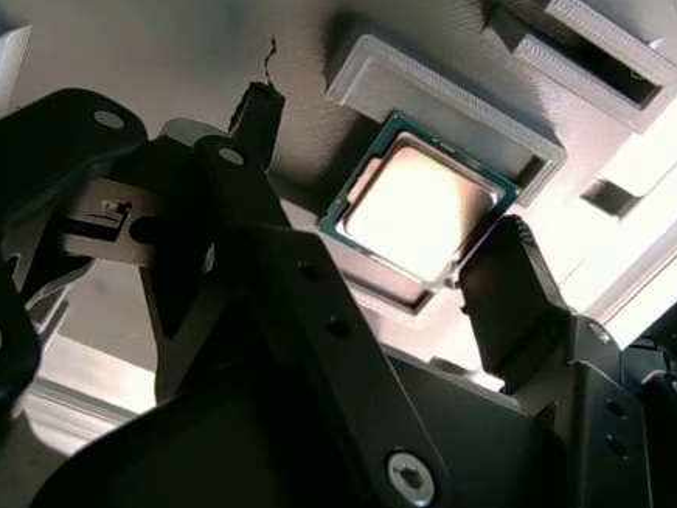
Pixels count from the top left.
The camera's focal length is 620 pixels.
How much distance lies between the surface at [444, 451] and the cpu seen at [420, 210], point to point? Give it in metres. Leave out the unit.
0.08
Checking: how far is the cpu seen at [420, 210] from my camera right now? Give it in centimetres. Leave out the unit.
15
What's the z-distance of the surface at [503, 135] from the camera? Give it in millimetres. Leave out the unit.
144
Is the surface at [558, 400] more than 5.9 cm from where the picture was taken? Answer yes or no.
yes
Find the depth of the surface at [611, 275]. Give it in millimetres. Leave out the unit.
190
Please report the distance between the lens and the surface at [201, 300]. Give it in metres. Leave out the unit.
0.10
